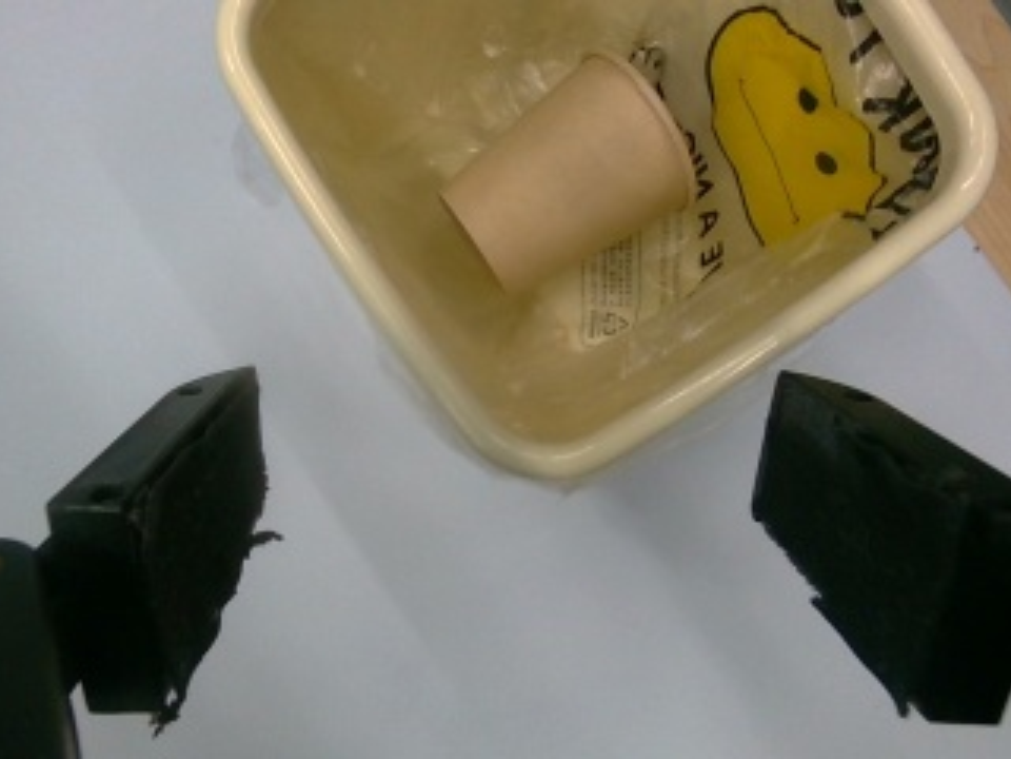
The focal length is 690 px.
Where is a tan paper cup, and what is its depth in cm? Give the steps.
Position in the image: (582, 172)
Endpoints: (475, 245), (666, 110)
Size in the image = √((666 - 475)² + (245 - 110)²) = 234 px
Physical size ≈ 8.1 cm
Depth = focal length · physical size / size in the image = 690 · 8.1 / 234 = 23.9 cm
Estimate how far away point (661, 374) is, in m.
0.186
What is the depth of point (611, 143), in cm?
24.3
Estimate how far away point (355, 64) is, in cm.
23.4
